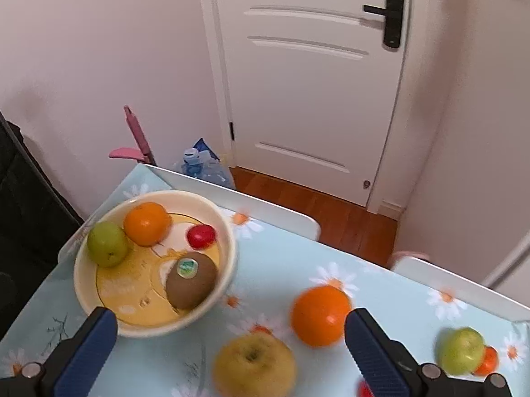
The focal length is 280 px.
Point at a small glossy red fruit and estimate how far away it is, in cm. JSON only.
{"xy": [201, 236], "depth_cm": 32.4}
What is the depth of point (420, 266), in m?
0.26
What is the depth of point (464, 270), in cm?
37.3
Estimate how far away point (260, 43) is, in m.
0.93
